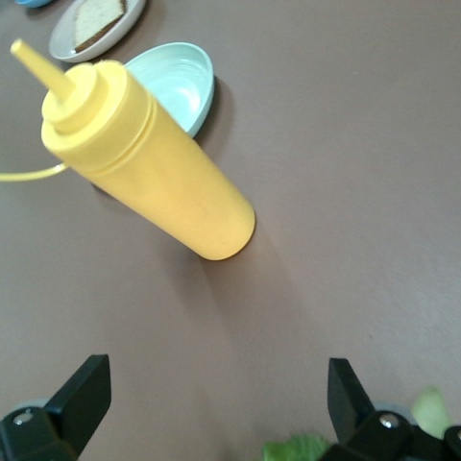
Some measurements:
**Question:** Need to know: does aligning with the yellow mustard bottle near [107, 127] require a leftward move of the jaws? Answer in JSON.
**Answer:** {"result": true}

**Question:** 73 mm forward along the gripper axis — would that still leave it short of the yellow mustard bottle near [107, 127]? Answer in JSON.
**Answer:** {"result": false}

